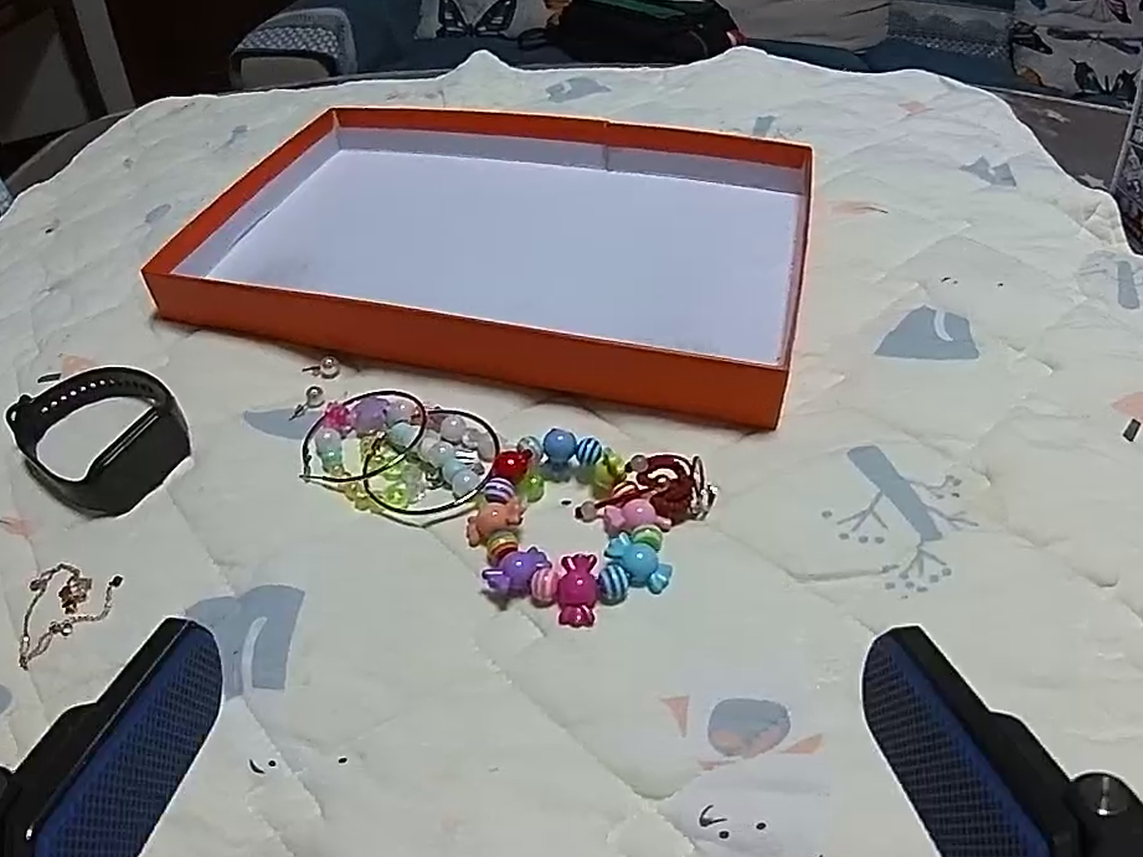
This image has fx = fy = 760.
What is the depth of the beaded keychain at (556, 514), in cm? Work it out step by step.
Actual span ≈ 6.0 cm
Endpoints: (480, 487), (657, 551)
Span in the image = √((657 - 480)² + (551 - 487)²) = 188 px
Depth = focal length · actual span / span in the image = 760 · 6.0 / 188 = 24.3 cm
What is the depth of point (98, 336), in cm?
35.1
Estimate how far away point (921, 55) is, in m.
1.591
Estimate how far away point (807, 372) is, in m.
0.290
